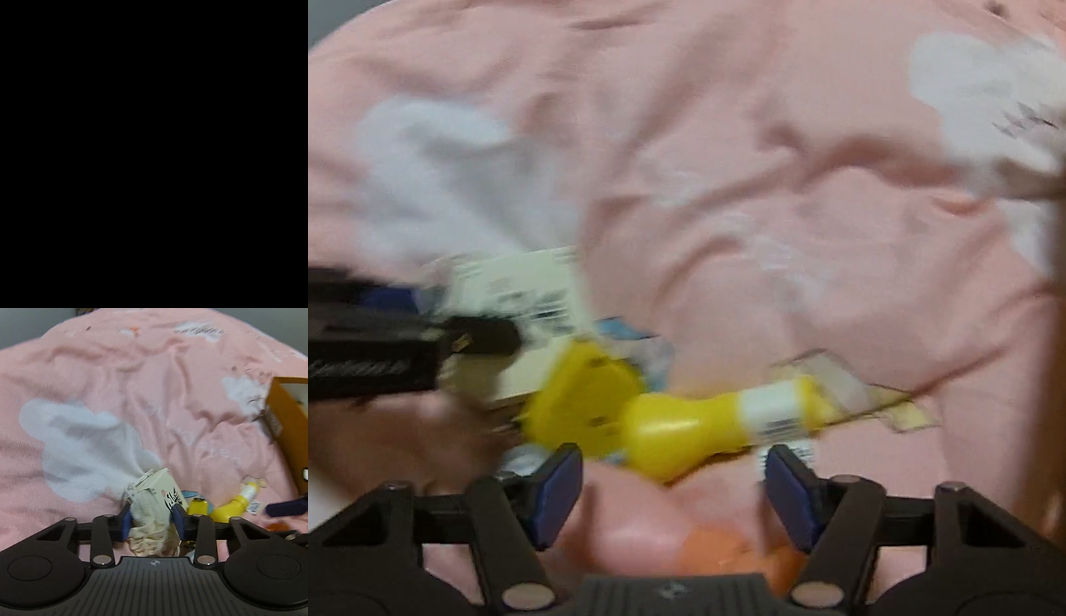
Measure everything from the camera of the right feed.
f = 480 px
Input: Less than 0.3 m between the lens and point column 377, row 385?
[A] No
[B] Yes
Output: [B] Yes
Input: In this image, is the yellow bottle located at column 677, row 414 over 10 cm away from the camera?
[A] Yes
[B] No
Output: [A] Yes
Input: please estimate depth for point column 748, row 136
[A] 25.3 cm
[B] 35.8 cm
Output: [A] 25.3 cm
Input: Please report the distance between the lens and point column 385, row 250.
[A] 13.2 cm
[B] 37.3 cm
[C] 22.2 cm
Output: [C] 22.2 cm
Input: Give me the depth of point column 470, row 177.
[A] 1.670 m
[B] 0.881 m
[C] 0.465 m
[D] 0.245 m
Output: [D] 0.245 m
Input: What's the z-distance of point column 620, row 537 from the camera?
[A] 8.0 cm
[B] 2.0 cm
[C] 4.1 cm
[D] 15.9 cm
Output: [D] 15.9 cm
